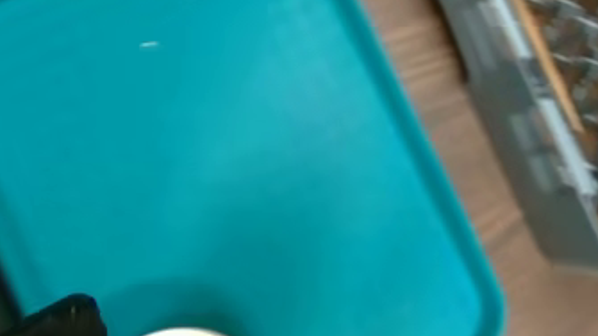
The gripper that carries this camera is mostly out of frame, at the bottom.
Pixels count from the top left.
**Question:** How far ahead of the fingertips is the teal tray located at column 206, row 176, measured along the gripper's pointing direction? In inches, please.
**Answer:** 11.7 in.

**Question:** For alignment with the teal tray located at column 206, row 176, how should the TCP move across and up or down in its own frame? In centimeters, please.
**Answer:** Left by 13.2 cm, then down by 15.3 cm.

